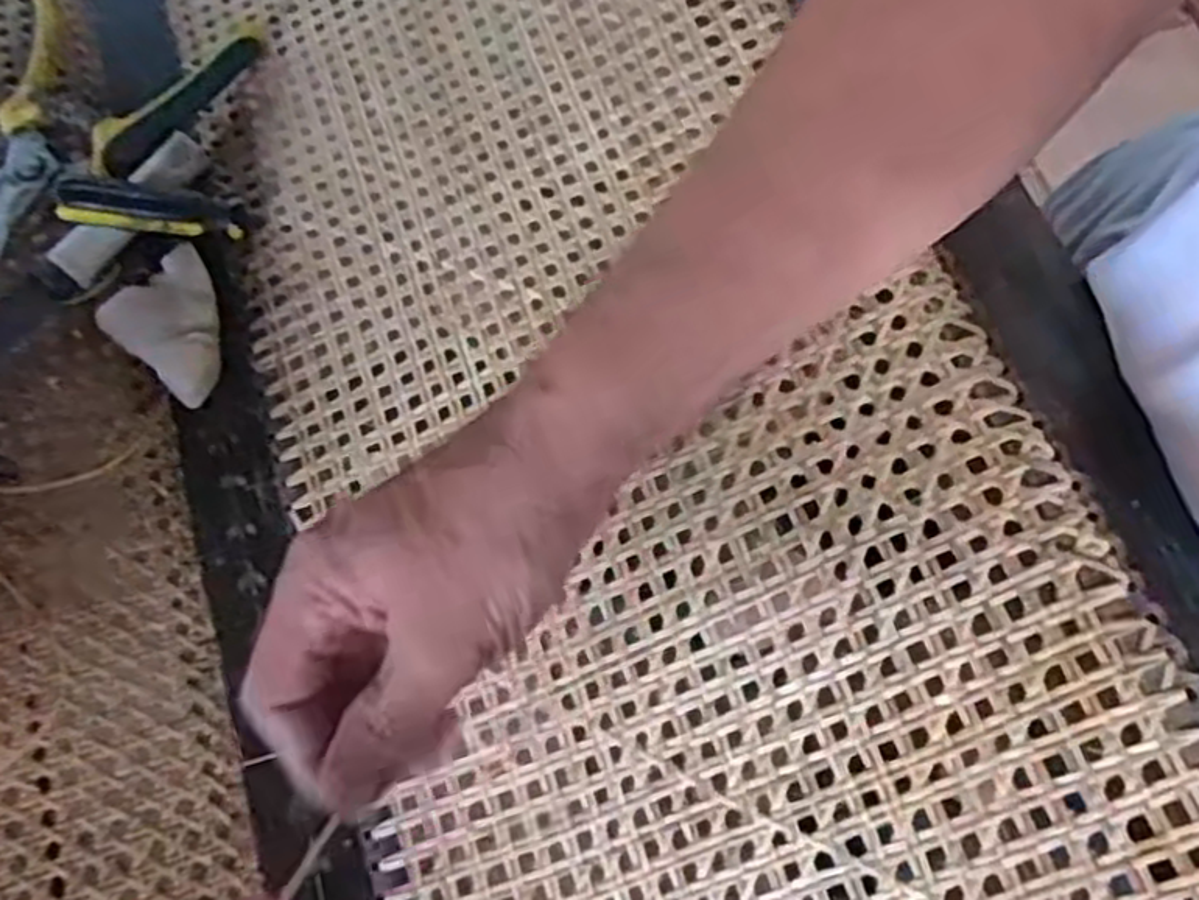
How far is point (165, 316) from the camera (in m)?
0.496
